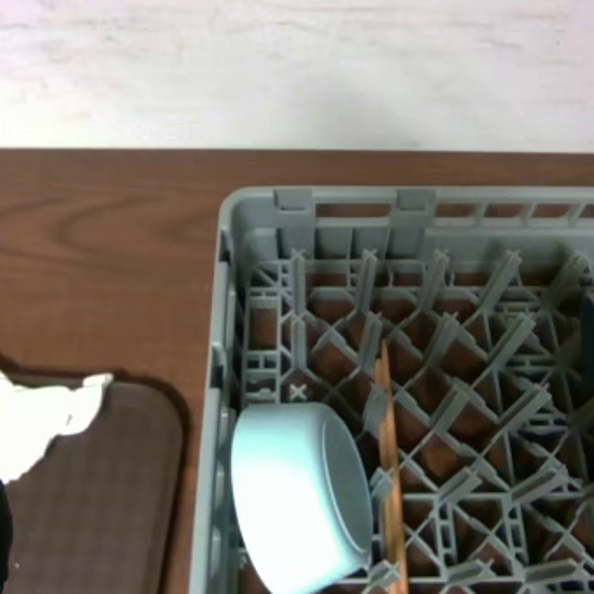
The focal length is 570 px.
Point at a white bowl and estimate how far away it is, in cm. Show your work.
Position in the image: (302, 489)
Endpoints: (287, 405), (316, 591)
Size in pixels = sqrt((316 - 287)^2 + (591 - 405)^2) = 188 px
Physical size: about 10.2 cm
Distance = focal length * physical size / size in pixels = 570 * 10.2 / 188 = 30.9 cm
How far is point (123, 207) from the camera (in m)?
0.555
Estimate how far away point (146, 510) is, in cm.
41.5
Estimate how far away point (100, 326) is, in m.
0.491
